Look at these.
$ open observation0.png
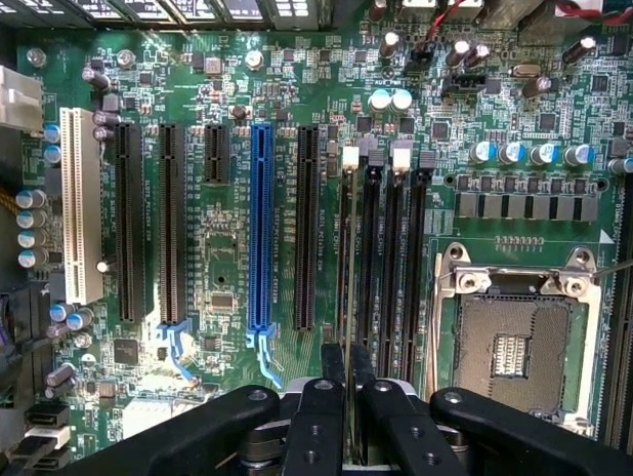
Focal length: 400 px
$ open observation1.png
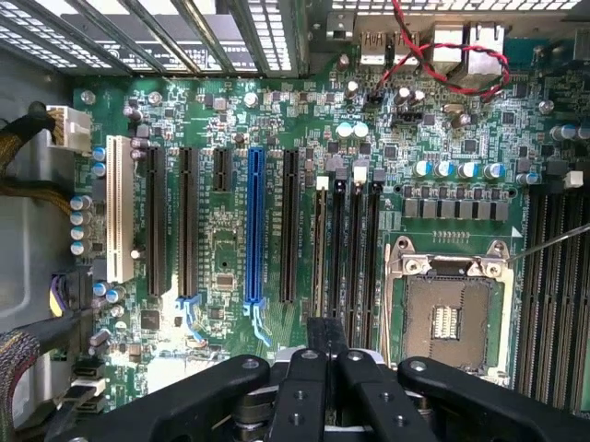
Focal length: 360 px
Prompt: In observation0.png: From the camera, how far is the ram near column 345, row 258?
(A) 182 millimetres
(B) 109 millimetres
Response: A

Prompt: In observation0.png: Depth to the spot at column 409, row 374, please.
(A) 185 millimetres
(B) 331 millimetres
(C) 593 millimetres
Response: A

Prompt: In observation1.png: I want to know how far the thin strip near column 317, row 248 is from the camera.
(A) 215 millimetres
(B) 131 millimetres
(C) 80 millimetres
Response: A

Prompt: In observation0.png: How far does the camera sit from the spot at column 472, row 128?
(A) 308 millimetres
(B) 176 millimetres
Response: B

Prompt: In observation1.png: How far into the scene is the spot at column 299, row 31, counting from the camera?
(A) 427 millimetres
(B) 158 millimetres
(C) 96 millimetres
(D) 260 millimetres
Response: B

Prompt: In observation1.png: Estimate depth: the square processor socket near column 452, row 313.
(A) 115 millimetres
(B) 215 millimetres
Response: B

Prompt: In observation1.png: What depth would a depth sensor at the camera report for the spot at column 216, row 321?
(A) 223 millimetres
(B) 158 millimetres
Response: A

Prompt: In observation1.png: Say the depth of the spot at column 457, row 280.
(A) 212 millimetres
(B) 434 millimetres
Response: A

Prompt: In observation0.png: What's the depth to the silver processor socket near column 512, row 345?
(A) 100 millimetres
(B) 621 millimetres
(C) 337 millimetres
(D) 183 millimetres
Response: D

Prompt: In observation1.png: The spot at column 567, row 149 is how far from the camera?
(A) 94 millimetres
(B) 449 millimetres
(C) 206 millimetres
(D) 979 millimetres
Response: C

